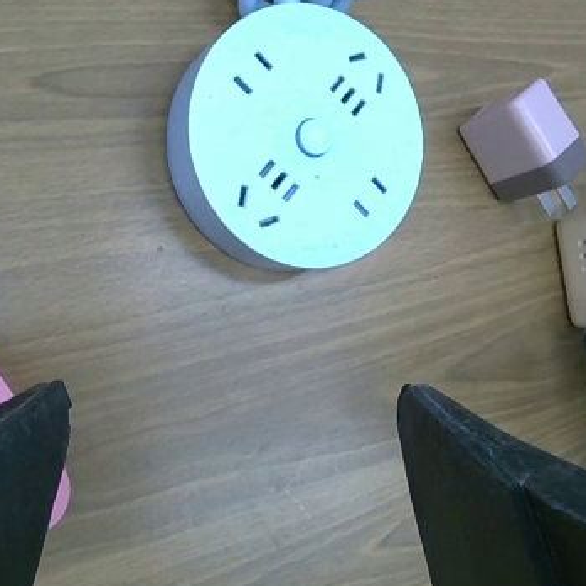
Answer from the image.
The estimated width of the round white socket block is 10.3 centimeters.
